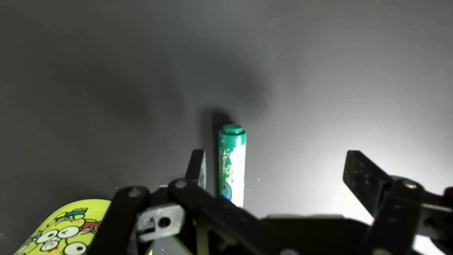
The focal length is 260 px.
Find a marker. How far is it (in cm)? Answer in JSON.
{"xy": [231, 163], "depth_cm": 17.9}
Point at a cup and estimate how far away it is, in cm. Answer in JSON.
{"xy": [64, 226], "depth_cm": 15.7}
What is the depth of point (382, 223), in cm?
8.4
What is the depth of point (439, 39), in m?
0.198
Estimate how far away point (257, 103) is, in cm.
19.1
